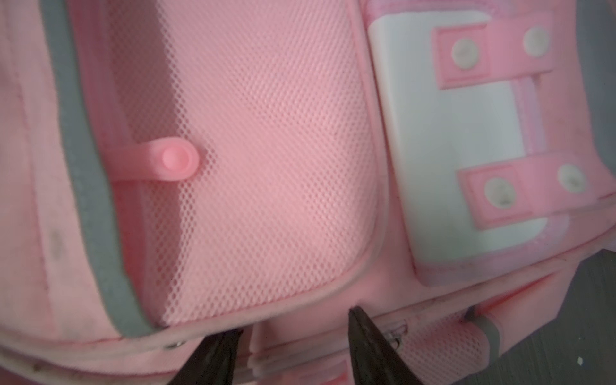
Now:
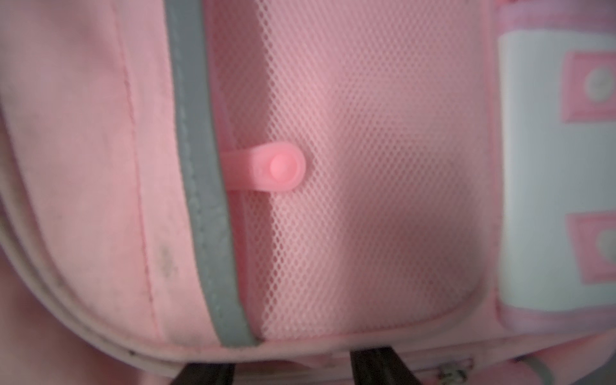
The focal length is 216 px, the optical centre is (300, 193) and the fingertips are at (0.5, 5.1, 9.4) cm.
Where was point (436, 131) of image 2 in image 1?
[316, 109]
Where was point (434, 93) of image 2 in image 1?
[312, 76]
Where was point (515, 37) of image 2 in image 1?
[383, 21]
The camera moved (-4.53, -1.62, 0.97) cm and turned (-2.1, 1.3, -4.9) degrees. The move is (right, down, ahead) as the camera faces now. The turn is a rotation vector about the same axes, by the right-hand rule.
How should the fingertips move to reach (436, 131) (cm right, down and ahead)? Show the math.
Match in image 1: (316, 109)
Lens distortion: small
Corrected for the turn = (316, 109) rotated by (2.1, -1.3, 4.9) degrees = (319, 101)
Shift in x = 319 - 436 = -117 px
Pixels from centre = 319 - 300 = 19 px
Depth = (focal length * move right - pixels from centre * move ahead) / shift = (216 * (-4.53) - 19 * 0.97) / (-117) = (-978.48 - 18.43) / (-117) = -996.91 / (-117) = 8.5 cm
Right of the camera = (x - centre x) * depth / focal length = (436 - 300) * 8.5 / 216 = 5.4 cm
Down from the camera = (y - centre y) * depth / focal length = (131 - 193) * 8.5 / 216 = -2.4 cm
Offset = (right, down, depth) - fingertips = (5.4, -2.4, 8.5) - (0.5, 5.1, 9.4) = (4.9, -7.5, -0.9) cm
Is that point where the fingertips would close? no
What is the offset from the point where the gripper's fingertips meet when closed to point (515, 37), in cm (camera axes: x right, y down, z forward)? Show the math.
Match in image 1: (383, 21)
Lens distortion: small
Corrected for the turn = (383, 21) rotated by (2.1, -1.3, 4.9) degrees = (395, 17)
Shift in x = 395 - 515 = -120 px
Pixels from centre = 395 - 300 = 95 px
Depth = (focal length * move right - pixels from centre * move ahead) / shift = (216 * (-4.53) - 95 * 0.97) / (-120) = (-978.48 - 92.15) / (-120) = -1070.63 / (-120) = 8.9 cm
Right of the camera ~ 8.9 cm
Down from the camera ~ -6.0 cm
Offset = (right, down, depth) - fingertips = (8.9, -6.0, 8.9) - (0.5, 5.1, 9.4) = (8.4, -11.1, -0.5) cm
Is that point where the fingertips would close? no
